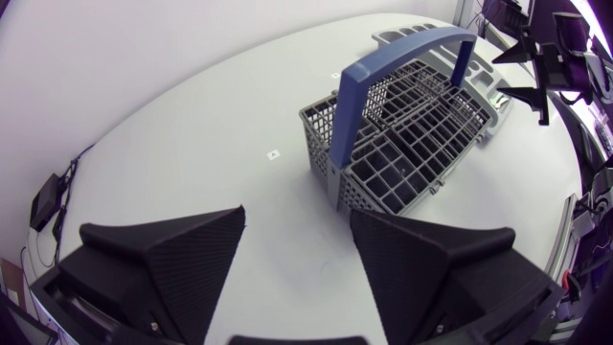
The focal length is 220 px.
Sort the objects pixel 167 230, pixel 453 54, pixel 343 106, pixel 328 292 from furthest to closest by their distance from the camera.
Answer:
pixel 453 54, pixel 328 292, pixel 343 106, pixel 167 230

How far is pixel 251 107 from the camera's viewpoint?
41.9cm

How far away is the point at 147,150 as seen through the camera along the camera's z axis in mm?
394

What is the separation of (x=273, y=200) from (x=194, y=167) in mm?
162

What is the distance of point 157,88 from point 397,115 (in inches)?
23.45

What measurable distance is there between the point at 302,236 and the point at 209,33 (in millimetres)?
533

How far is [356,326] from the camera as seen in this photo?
198 millimetres

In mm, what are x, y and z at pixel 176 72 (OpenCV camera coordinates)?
(-334, -232, 502)

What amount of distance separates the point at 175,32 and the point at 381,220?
588mm

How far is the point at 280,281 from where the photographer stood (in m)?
0.24

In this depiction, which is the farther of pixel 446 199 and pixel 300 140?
pixel 300 140

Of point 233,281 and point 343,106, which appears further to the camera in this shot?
point 233,281

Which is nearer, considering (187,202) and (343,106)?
(343,106)

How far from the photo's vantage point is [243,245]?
27.2 cm

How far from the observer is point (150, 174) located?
358mm

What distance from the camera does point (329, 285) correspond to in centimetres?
23.3

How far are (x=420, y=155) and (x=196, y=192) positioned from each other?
322 millimetres

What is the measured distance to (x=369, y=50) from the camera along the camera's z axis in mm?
500

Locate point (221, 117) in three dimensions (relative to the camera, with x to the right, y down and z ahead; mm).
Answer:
(-153, -78, 415)

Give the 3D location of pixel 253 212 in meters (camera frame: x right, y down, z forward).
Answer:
(-0.063, 0.080, 0.299)

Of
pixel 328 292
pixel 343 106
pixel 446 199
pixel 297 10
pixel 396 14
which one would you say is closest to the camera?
pixel 343 106

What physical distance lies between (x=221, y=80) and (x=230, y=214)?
1.570 ft

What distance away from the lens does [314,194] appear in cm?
30.4
